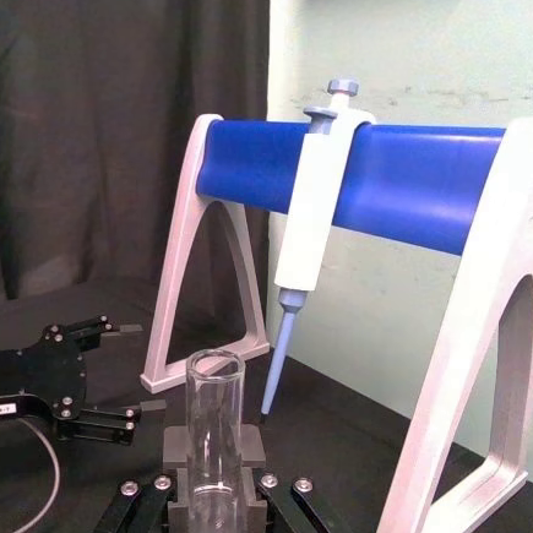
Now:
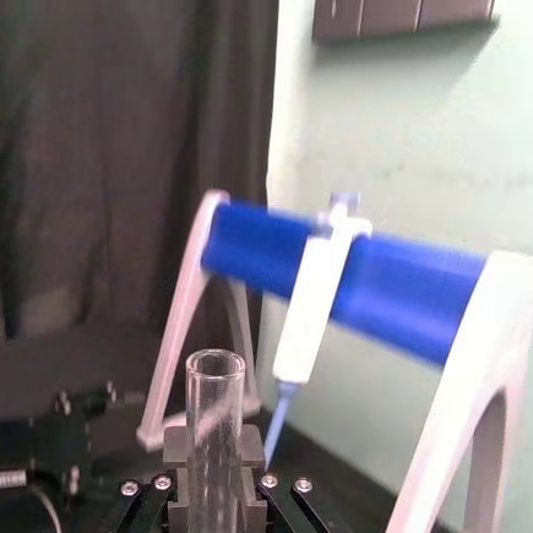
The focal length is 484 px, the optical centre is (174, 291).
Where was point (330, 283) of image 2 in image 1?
[332, 180]
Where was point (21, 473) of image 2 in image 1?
[11, 405]
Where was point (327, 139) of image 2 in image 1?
[328, 71]
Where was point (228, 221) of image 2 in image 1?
[222, 137]
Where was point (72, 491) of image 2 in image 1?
[65, 416]
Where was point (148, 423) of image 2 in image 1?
[152, 368]
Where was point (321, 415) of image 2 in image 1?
[335, 365]
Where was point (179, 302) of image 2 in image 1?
[176, 235]
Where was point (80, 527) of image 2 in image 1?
[82, 468]
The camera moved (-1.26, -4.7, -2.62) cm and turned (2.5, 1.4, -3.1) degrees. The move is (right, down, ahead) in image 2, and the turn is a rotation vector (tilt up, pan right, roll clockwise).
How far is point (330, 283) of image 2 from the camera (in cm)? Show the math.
Same point in image 1: (332, 180)
Lens distortion: small
Corrected for the turn = (332, 180) rotated by (-2.5, -1.4, 3.1) degrees = (323, 211)
Disparity in y = 211 - 283 = -72 px
Pixels from centre = 211 - 291 = -80 px
Depth = (focal length * move down - pixels from centre * move ahead) / disparity = (484 * (-4.7) - (-80) * (-2.62)) / (-72) = (-2274.8 - 209.6) / (-72) = -2484.4 / (-72) = 34.5 cm
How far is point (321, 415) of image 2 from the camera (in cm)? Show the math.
Same point in image 1: (335, 365)
Lens distortion: small
Corrected for the turn = (335, 365) rotated by (-2.5, -1.4, 3.1) degrees = (318, 394)
Disparity in y = 394 - 415 = -21 px
Pixels from centre = 394 - 291 = 103 px
Depth = (focal length * move down - pixels from centre * move ahead) / disparity = (484 * (-4.7) - 103 * (-2.62)) / (-21) = (-2274.8 - (-269.86)) / (-21) = -2004.94 / (-21) = 95.5 cm
